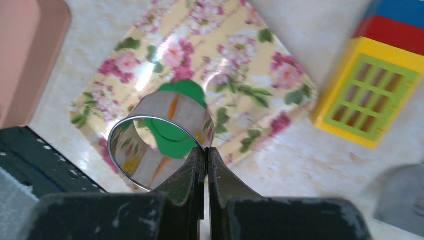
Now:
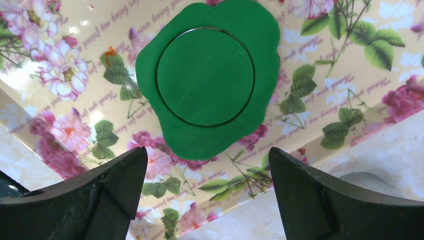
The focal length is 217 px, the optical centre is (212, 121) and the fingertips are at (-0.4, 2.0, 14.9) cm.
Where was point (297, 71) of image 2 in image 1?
[218, 111]
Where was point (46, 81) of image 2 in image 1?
[106, 120]
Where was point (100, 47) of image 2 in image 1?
[128, 104]
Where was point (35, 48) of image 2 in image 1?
[103, 106]
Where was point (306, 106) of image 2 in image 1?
[227, 129]
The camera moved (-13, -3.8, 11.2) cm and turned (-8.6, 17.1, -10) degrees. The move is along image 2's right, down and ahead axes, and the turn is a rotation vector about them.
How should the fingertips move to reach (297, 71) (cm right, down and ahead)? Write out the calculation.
In image 1: (218, 111)
Lens distortion: small
With the camera's turn undone = (218, 111) rotated by (8.6, -17.1, 10) degrees = (156, 72)
Shift in x = 156 - 297 = -141 px
Pixels from centre = 156 - 212 = -56 px
Depth = (focal length × move right - pixels from centre × move ahead) / shift = (217 × (-13) - (-56) × 11.2) / (-141) = (-2821 - (-627.2)) / (-141) = -2193.8 / (-141) = 15.6 cm
Right of the camera = (x - centre x) × depth / focal length = (297 - 212) × 15.6 / 217 = 6.1 cm
Down from the camera = (y - centre y) × depth / focal length = (71 - 121) × 15.6 / 217 = -3.6 cm
Offset = (right, down, depth) - fingertips = (6.1, -3.6, 15.6) - (-0.4, 2.0, 14.9) = (6.5, -5.6, 0.7) cm
If I closed now, would that point be between the fingertips? no
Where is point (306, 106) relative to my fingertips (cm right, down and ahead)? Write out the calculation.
In image 1: (227, 129)
Lens distortion: small
With the camera's turn undone = (227, 129) rotated by (8.6, -17.1, 10) degrees = (163, 93)
Shift in x = 163 - 306 = -143 px
Pixels from centre = 163 - 212 = -49 px
Depth = (focal length × move right - pixels from centre × move ahead) / shift = (217 × (-13) - (-49) × 11.2) / (-143) = (-2821 - (-548.8)) / (-143) = -2272.2 / (-143) = 15.9 cm
Right of the camera = (x - centre x) × depth / focal length = (306 - 212) × 15.9 / 217 = 6.9 cm
Down from the camera = (y - centre y) × depth / focal length = (106 - 121) × 15.9 / 217 = -1.1 cm
Offset = (right, down, depth) - fingertips = (6.9, -1.1, 15.9) - (-0.4, 2.0, 14.9) = (7.3, -3.1, 1.0) cm
If I closed now, would that point be between the fingertips? no
